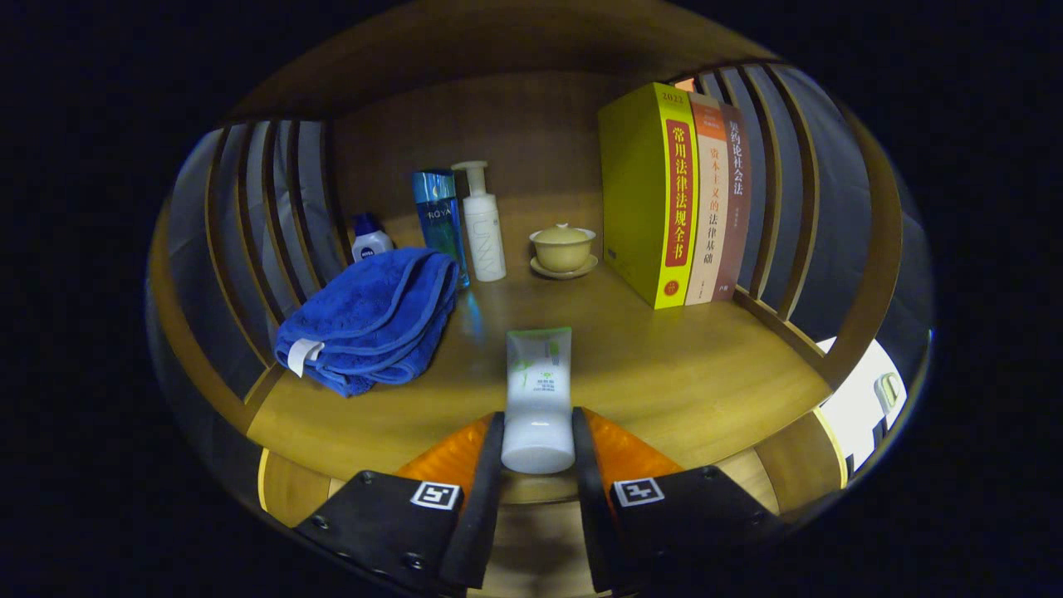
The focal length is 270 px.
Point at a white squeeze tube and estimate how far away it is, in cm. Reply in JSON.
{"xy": [536, 437], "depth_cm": 10.9}
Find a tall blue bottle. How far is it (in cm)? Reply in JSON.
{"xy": [433, 181], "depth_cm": 26.8}
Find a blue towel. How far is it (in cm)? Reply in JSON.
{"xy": [382, 308], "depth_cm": 20.0}
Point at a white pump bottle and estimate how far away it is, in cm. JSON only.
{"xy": [477, 204], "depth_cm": 31.5}
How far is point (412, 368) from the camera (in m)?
0.19
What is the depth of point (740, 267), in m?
0.26
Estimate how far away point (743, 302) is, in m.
0.26
